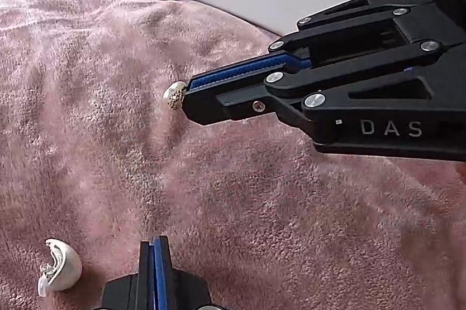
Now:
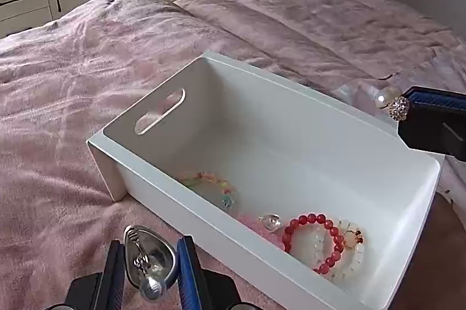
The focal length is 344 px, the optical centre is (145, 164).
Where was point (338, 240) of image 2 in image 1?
hidden
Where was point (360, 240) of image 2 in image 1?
hidden
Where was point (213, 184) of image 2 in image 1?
out of view
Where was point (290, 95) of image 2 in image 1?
out of view
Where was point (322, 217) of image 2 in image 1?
hidden
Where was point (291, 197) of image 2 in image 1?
hidden
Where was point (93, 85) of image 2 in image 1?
out of view
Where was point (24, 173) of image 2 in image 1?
out of view
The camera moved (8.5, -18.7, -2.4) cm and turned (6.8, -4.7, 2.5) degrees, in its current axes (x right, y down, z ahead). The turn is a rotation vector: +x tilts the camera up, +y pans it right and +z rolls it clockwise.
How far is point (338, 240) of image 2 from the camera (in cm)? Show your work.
Match in image 1: hidden, so can't triangulate
Depth by eye ≈ 29.3 cm
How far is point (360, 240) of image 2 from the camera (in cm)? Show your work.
Match in image 1: hidden, so can't triangulate
Depth by eye ≈ 29.0 cm
